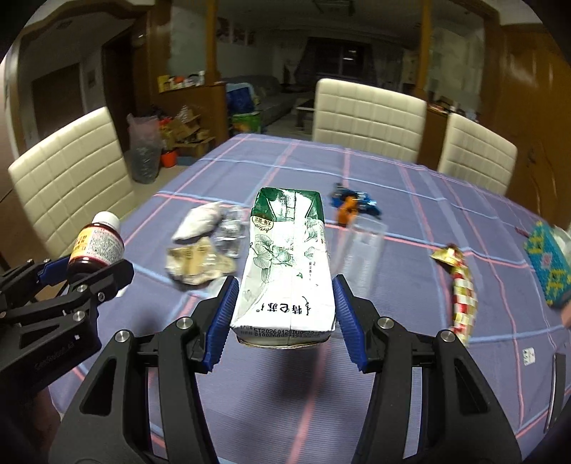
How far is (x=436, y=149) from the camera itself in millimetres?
1501

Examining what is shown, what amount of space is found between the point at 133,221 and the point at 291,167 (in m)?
0.340

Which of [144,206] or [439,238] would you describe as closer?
[439,238]

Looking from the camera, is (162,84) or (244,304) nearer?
(244,304)

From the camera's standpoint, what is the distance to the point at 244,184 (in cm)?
40.9

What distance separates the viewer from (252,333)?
0.301 ft

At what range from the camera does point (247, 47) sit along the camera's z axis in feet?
11.015

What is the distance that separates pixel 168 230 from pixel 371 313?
0.311 m

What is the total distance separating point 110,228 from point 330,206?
318 millimetres

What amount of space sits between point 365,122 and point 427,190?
357 mm

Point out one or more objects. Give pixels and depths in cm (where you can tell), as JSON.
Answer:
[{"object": "crumpled tan wrapper", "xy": [196, 264], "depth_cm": 23.5}, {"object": "white wad", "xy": [200, 224], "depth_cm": 28.8}, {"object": "purple tablecloth", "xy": [392, 199], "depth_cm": 39.5}, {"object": "clear tray", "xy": [360, 253]}, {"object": "red-checked gold wrapper", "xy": [460, 289], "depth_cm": 19.1}, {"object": "beaded box", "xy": [550, 264]}]

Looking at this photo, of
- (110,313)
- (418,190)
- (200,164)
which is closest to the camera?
(110,313)

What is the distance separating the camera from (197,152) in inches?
83.91

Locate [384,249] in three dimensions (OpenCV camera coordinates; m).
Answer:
(0.141, 0.029, 0.292)

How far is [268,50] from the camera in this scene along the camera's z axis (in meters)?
4.165

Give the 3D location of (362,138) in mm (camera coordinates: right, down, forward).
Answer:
(270, -319, 694)

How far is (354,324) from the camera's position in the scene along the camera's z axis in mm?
75

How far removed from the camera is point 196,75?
6.558ft
